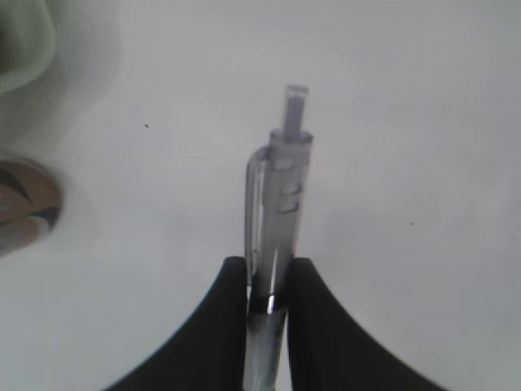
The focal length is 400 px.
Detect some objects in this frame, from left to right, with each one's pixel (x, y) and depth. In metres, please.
- pale green container: [27, 30]; 0.258 m
- brown round object: [31, 200]; 0.243 m

